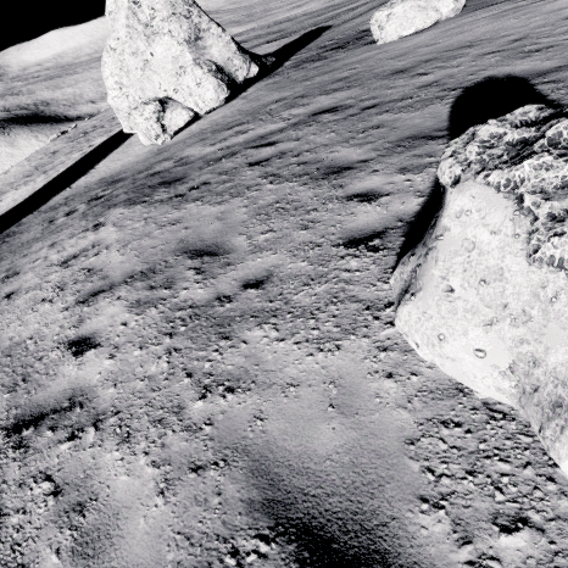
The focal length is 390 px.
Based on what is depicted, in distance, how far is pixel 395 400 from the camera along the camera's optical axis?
2879 mm

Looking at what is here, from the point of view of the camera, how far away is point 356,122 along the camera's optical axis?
25.8 ft

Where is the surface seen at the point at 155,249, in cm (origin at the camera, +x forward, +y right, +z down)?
(620, -204, -57)

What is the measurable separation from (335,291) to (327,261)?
1.86 ft

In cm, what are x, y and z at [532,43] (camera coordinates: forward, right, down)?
(827, 541, -527)

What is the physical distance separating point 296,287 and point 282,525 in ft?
7.53

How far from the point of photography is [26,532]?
3085 millimetres

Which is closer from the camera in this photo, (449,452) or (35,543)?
(449,452)

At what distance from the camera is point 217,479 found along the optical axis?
9.37 feet

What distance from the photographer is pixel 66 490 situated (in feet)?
10.6

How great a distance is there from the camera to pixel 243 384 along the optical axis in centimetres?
344

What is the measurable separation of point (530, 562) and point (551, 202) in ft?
6.41

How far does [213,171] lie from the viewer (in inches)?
329

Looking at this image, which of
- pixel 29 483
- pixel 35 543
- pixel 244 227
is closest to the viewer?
pixel 35 543

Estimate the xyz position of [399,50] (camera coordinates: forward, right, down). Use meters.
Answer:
(12.25, 3.71, -7.55)

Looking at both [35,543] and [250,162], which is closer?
[35,543]

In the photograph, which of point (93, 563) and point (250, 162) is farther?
point (250, 162)

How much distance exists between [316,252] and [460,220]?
2.01m

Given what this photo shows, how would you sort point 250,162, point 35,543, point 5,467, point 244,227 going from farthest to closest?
point 250,162 → point 244,227 → point 5,467 → point 35,543

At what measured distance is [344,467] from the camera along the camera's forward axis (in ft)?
8.65

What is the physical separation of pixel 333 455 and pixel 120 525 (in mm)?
1590

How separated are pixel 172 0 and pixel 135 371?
17626 millimetres

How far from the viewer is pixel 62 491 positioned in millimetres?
3235
